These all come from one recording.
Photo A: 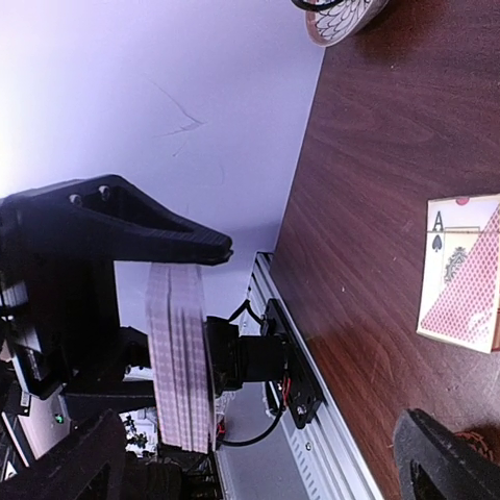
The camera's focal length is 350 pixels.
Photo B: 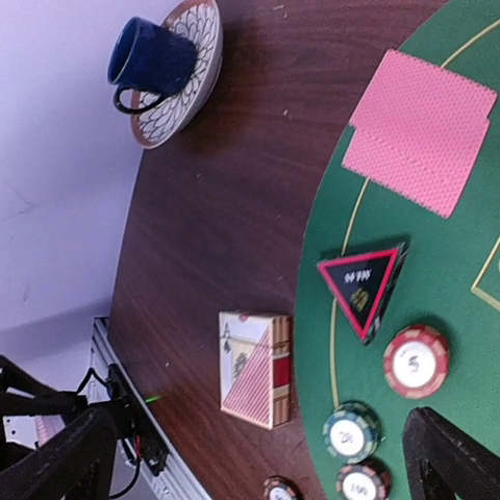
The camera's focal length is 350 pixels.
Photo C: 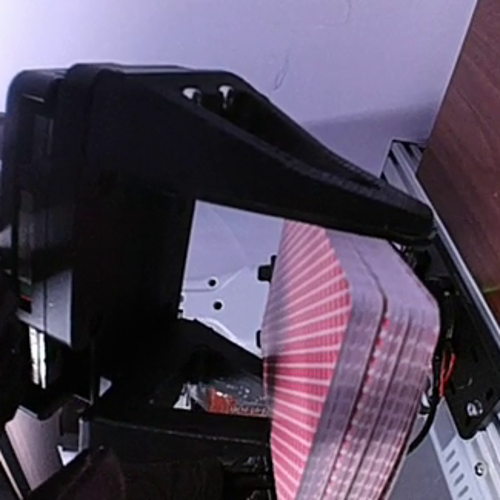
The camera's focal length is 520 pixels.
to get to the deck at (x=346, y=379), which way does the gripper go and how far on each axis right 0.5cm / up 2.5cm / forward 0.5cm
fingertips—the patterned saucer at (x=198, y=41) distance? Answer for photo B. 43.6cm
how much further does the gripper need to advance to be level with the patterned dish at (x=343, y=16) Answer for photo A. 38.0cm
